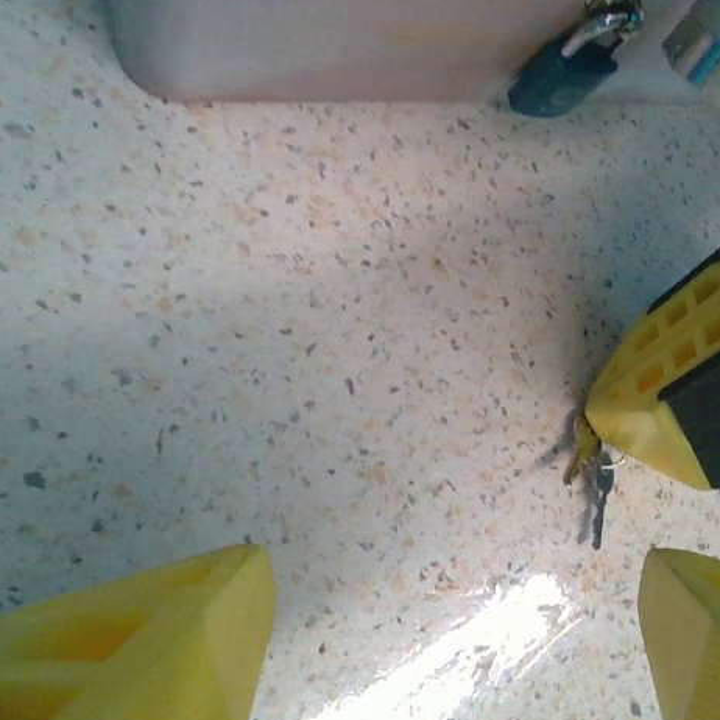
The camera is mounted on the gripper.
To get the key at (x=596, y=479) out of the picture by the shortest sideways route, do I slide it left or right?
right
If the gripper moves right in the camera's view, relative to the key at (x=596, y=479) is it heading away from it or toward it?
toward it
